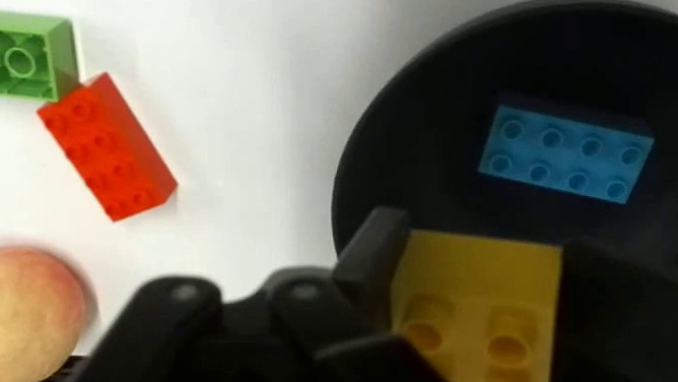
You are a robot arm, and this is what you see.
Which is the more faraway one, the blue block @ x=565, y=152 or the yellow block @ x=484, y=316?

the blue block

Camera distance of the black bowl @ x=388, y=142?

30.5cm

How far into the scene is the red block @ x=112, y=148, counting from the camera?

34.5cm

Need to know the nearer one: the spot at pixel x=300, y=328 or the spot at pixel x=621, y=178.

the spot at pixel x=300, y=328

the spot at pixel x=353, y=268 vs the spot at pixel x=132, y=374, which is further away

the spot at pixel x=353, y=268

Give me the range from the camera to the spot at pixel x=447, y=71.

29.9cm

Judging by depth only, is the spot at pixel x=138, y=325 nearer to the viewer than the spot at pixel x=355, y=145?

yes

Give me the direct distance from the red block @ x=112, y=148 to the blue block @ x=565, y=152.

20.1cm

